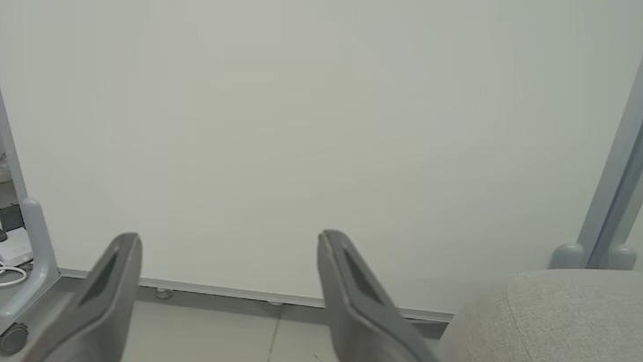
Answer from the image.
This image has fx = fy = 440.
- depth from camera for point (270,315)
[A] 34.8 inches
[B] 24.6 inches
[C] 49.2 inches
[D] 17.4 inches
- [A]
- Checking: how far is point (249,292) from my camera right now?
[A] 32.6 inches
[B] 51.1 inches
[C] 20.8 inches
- [A]
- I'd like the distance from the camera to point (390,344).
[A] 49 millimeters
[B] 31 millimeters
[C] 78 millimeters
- [C]
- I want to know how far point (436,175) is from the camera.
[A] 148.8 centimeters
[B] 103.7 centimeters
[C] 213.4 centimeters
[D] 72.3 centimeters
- [D]
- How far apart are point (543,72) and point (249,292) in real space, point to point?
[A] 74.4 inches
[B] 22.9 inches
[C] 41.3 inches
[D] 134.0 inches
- [B]
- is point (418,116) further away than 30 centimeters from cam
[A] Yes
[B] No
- [A]
